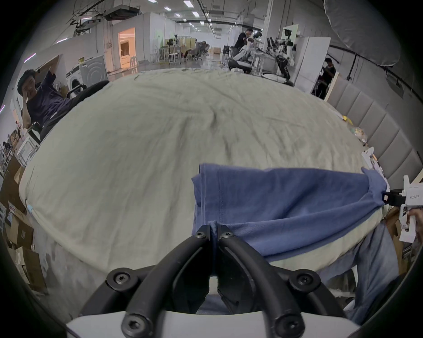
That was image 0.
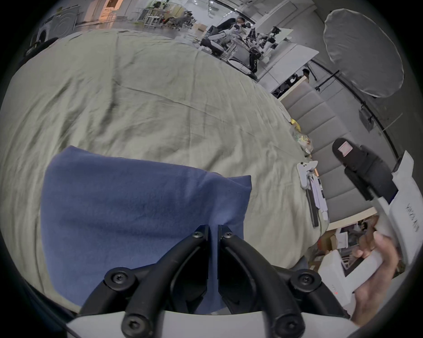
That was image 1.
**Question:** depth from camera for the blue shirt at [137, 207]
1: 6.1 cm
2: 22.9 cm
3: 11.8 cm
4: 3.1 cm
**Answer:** 3

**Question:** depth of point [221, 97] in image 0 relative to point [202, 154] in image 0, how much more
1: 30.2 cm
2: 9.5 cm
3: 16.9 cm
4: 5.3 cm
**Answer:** 3

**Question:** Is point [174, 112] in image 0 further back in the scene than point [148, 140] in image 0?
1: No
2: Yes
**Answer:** 2

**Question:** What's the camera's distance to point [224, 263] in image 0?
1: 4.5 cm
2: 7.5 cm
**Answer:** 2

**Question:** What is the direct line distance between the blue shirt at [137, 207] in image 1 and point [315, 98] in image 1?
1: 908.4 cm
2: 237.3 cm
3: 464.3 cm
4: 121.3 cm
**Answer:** 4

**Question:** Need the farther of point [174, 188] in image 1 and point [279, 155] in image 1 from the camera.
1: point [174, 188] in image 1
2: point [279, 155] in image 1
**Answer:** 2

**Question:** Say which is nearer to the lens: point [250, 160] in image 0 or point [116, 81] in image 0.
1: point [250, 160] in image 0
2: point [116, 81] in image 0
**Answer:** 1

